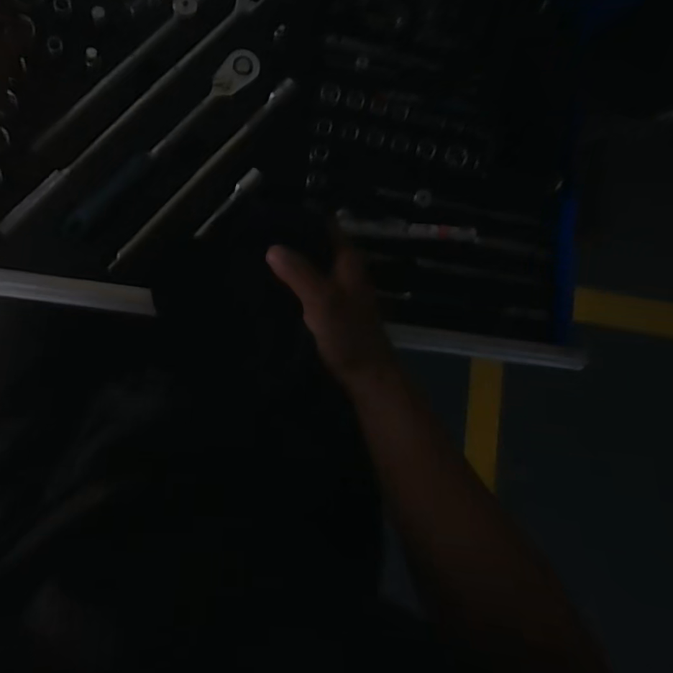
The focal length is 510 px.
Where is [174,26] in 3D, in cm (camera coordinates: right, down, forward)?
(-15.1, -29.3, 43.2)

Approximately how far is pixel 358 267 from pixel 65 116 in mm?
290

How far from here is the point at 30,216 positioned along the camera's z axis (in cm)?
40.1

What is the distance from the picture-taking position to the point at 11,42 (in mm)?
369

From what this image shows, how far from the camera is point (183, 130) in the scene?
441 millimetres

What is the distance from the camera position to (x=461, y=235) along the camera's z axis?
0.530m

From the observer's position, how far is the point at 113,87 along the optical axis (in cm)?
41.8

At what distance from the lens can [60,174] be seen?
0.407 metres

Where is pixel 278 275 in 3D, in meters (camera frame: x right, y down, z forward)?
(-0.045, -0.049, 0.382)

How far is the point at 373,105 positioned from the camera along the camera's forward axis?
19.58 inches

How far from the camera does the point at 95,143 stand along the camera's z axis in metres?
0.417

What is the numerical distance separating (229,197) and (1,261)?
204mm

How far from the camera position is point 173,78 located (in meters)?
0.436

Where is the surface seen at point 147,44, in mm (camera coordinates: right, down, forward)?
(-174, -272, 425)

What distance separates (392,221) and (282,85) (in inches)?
6.70
